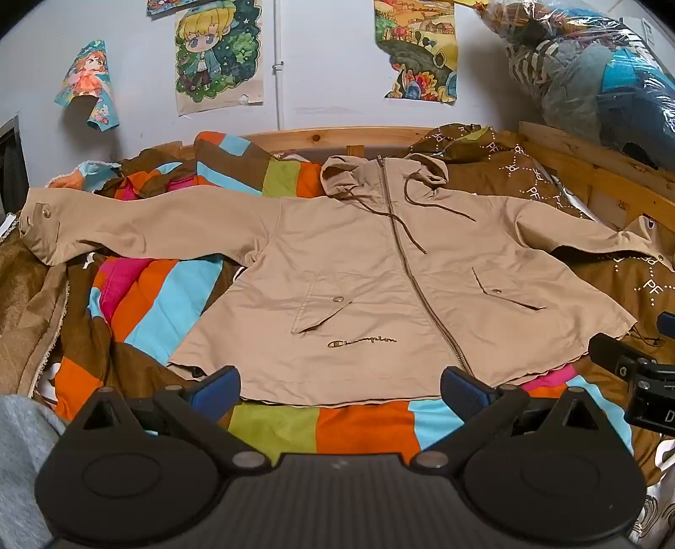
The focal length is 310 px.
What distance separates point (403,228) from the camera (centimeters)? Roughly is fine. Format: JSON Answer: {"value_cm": 62}
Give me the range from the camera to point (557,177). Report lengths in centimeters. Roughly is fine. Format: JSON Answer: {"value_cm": 70}
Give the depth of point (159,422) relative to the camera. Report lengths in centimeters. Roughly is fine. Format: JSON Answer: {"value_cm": 8}
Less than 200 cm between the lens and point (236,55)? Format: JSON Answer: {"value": true}
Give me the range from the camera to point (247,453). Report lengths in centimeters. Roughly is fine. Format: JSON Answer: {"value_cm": 6}
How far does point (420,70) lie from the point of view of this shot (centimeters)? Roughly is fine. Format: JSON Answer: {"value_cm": 77}
